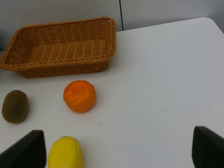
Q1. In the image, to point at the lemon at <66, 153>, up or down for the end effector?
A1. The answer is down.

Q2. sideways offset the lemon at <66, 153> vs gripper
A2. 7.3 cm left, roughly.

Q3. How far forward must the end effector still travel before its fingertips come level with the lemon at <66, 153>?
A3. The lemon at <66, 153>: 18.2 cm.

